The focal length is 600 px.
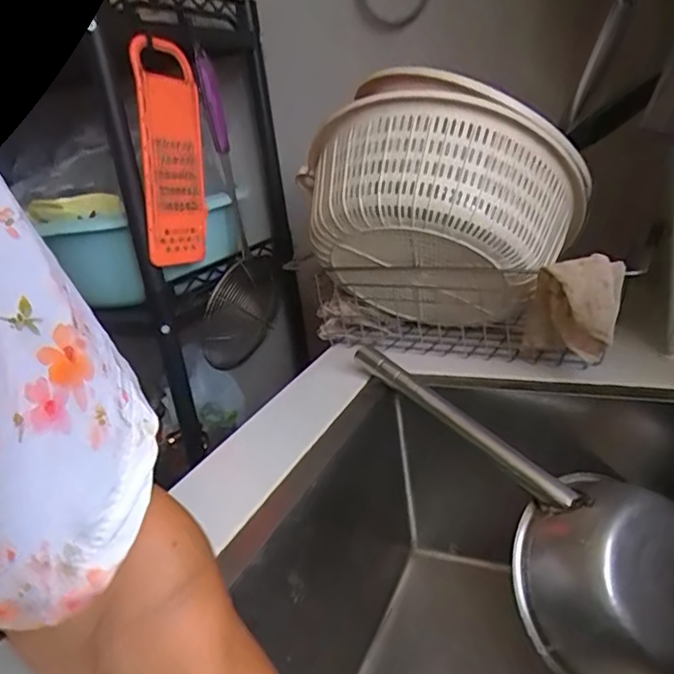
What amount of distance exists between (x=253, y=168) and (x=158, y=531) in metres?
0.815

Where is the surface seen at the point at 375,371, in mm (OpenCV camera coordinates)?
(40, 36, 626)

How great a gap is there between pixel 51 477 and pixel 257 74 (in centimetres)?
84.2

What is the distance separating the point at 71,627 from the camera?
254mm

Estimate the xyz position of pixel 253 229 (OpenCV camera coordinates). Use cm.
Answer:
(-14.0, -18.2, 101.5)

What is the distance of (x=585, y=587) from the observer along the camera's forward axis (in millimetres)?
459

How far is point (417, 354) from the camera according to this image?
67.7 cm

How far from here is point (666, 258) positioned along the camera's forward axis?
2.177 feet

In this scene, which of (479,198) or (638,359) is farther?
(638,359)

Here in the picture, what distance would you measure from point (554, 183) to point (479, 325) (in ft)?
0.552

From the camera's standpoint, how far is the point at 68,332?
0.651ft

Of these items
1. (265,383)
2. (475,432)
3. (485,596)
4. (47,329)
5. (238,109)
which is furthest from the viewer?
(265,383)

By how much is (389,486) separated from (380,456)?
3.8 centimetres

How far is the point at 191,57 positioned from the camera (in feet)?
2.379

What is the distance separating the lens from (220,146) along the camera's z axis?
0.780 metres

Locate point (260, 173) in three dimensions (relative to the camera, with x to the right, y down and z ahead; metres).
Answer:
(-0.125, -0.266, 0.979)

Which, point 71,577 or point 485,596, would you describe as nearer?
point 71,577

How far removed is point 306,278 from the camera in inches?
38.90

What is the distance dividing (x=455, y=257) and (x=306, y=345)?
1.655 ft

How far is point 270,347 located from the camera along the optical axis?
1.143m

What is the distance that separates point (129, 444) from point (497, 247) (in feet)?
1.427

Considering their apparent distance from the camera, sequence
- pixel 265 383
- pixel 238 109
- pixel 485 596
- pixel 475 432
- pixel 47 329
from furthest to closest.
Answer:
pixel 265 383 → pixel 238 109 → pixel 485 596 → pixel 475 432 → pixel 47 329
